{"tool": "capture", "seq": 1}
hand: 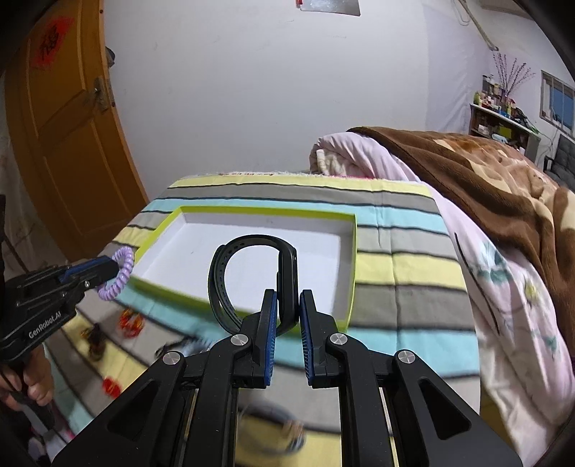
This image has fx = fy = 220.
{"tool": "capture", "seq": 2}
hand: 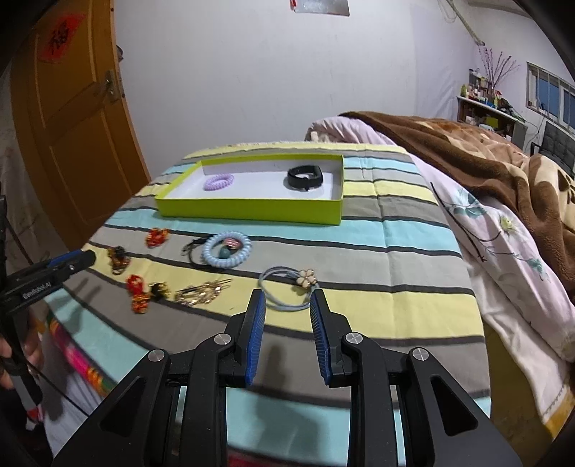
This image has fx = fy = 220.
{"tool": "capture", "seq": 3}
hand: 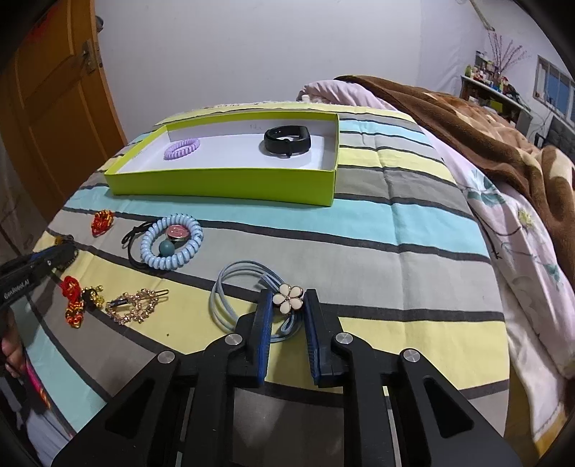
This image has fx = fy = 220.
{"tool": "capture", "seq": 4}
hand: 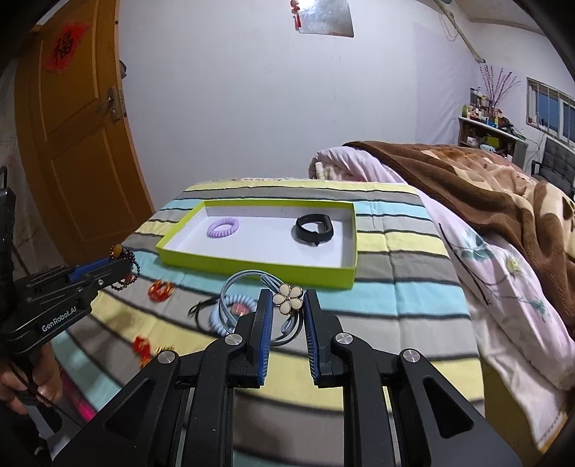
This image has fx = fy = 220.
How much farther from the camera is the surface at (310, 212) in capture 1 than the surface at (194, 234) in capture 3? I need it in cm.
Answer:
12.7
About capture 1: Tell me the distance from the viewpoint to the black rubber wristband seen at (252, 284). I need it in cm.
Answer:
24.2
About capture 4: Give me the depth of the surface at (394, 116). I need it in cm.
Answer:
134.5
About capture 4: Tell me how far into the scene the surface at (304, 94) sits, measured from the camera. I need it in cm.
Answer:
115.5
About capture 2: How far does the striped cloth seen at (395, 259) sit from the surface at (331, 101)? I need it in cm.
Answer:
143.0
